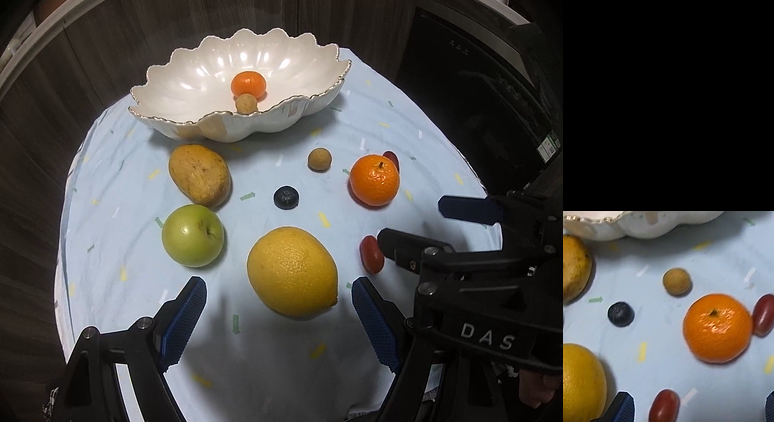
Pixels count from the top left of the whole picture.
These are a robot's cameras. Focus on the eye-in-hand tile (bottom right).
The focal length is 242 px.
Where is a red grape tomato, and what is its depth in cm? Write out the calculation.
Position in the image: (663, 411)
Edge pixels: (651, 407), (677, 417)
Apparent size = sqrt((677 - 651)^2 + (417 - 407)^2) = 28 px
Real size ≈ 1.8 cm
Distance = focal length * real size / apparent size = 242 * 1.8 / 28 = 15.6 cm
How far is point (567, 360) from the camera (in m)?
0.134
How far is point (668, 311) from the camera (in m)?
0.192
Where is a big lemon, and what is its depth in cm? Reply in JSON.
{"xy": [570, 384], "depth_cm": 12.8}
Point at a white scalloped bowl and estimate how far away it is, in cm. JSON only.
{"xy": [618, 226], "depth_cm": 16.9}
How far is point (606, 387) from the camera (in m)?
0.171
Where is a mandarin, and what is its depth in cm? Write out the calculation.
Position in the image: (717, 328)
Edge pixels: (689, 350), (744, 306)
Apparent size = sqrt((744 - 689)^2 + (350 - 306)^2) = 70 px
Real size ≈ 4.5 cm
Distance = focal length * real size / apparent size = 242 * 4.5 / 70 = 15.6 cm
